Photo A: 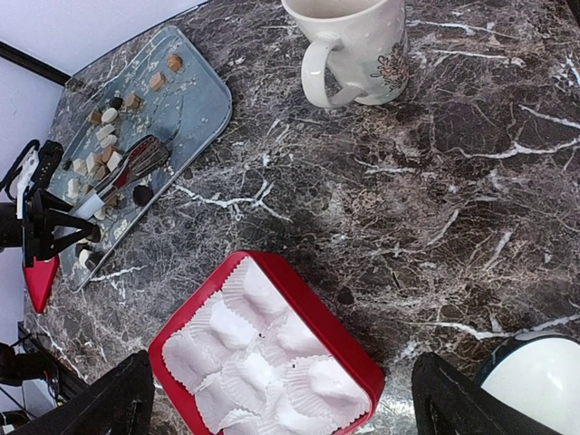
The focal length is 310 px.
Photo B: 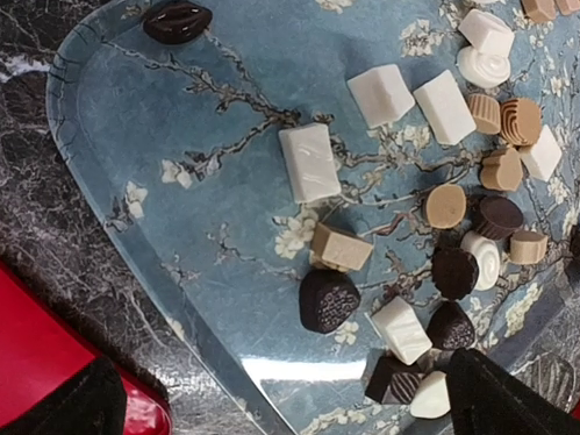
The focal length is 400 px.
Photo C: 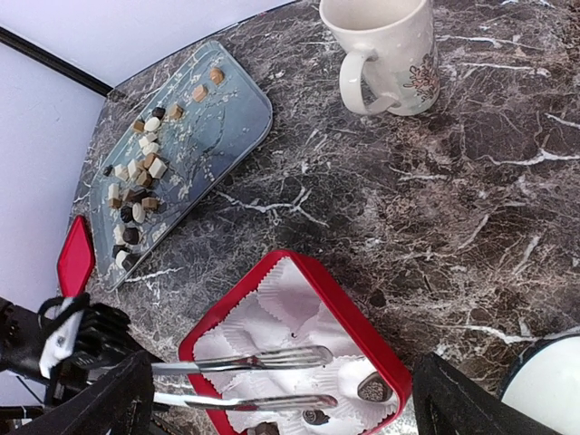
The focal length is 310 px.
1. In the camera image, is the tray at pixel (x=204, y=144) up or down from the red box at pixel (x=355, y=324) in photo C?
up
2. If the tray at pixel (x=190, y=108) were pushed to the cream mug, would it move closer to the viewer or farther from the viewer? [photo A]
closer
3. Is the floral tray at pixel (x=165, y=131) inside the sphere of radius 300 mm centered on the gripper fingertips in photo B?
yes
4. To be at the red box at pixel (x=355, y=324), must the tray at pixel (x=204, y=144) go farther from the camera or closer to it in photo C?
closer
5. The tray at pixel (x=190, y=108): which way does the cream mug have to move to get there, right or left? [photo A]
left
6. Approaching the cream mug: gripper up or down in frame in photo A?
up
